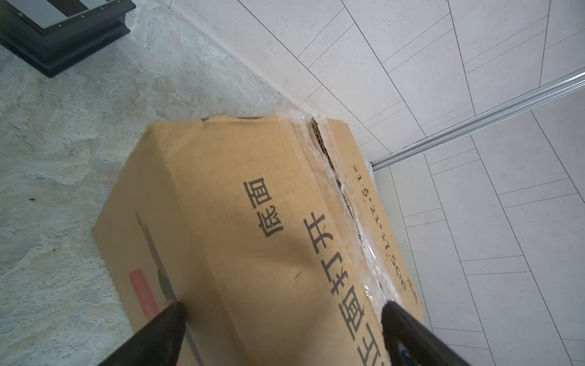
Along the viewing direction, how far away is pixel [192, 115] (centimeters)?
30.8 cm

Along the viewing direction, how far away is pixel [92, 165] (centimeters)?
20.8 cm

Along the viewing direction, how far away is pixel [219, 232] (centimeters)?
8.4 cm

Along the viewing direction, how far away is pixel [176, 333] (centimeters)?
8.4 cm

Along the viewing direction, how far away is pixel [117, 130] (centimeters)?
23.3 cm

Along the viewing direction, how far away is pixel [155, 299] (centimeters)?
12.4 cm

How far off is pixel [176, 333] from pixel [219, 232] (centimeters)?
4.3 cm

